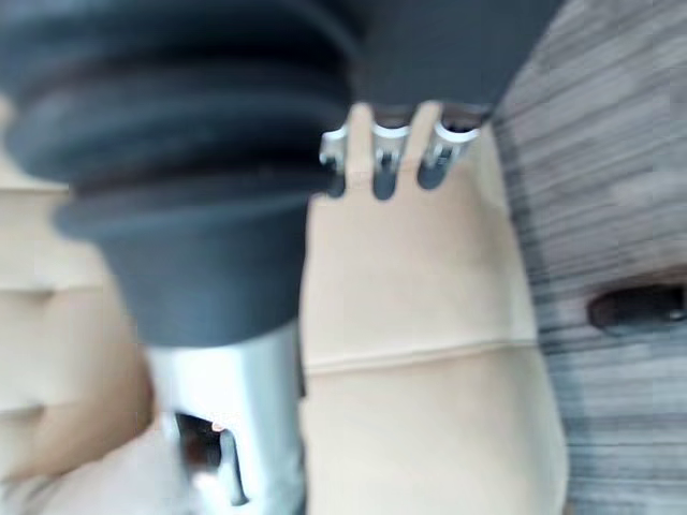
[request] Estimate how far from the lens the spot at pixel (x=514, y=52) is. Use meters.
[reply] 0.063 meters.
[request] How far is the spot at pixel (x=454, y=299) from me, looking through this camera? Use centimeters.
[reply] 28.5 centimeters.
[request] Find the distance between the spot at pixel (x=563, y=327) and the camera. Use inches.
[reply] 19.9 inches.
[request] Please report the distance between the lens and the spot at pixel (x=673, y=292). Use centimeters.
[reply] 41.8 centimeters.
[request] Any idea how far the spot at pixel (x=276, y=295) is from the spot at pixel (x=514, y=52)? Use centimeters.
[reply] 6.7 centimeters.
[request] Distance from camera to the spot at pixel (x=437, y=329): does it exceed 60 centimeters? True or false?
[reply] False.
